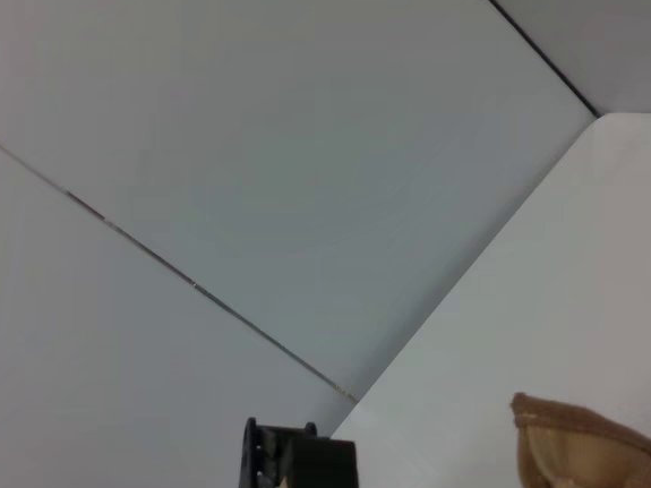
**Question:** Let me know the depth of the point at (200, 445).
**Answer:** 72.7 cm

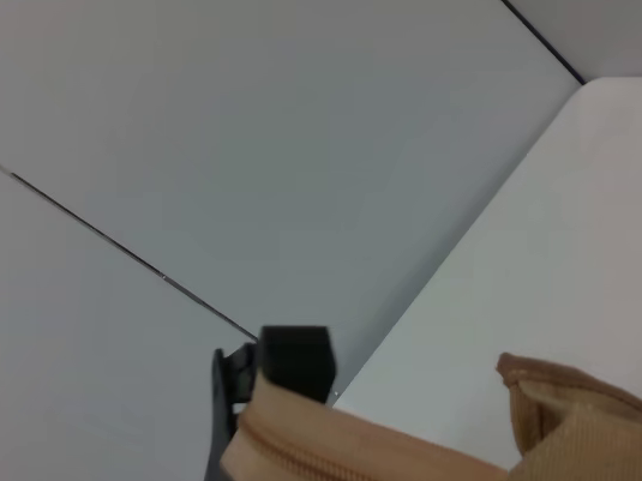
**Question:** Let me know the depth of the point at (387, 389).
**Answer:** 67.6 cm

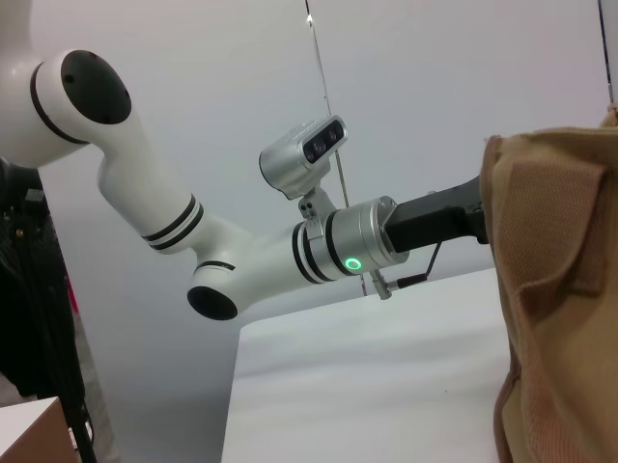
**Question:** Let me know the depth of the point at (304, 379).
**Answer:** 65.3 cm

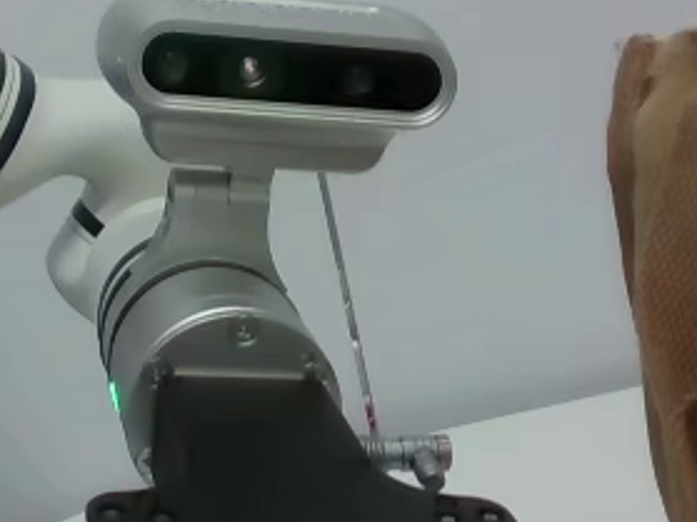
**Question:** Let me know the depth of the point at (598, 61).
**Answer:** 85.4 cm

